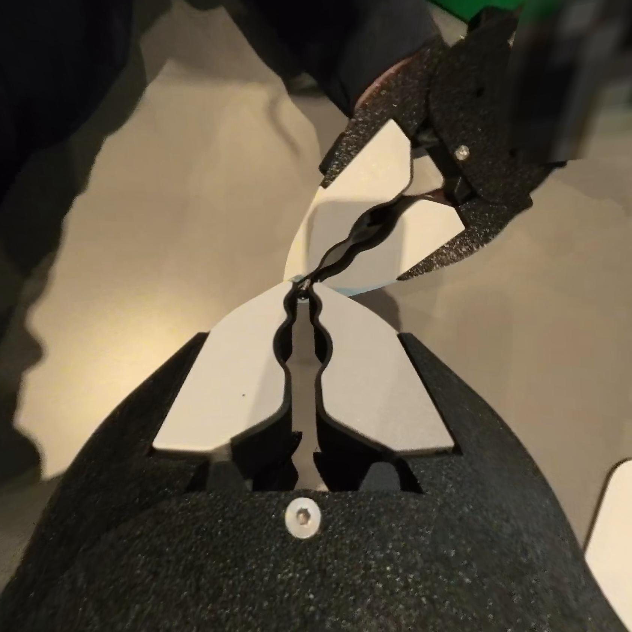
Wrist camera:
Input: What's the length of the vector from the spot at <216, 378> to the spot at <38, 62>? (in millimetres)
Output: 195
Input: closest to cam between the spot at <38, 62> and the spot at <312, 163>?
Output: spot at <38, 62>
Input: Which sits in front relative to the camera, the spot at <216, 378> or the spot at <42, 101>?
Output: spot at <216, 378>
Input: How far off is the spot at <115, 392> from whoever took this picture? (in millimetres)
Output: 198
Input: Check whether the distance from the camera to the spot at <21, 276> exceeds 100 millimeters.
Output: Yep
